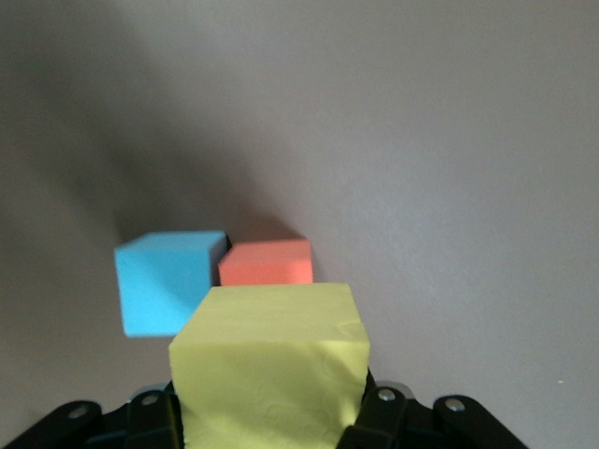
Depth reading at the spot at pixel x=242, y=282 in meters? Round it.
0.23
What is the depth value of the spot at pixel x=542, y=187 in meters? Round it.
0.28
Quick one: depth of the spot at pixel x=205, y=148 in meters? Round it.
0.28
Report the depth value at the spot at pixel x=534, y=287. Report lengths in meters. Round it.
0.30
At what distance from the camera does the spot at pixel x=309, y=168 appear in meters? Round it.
0.28
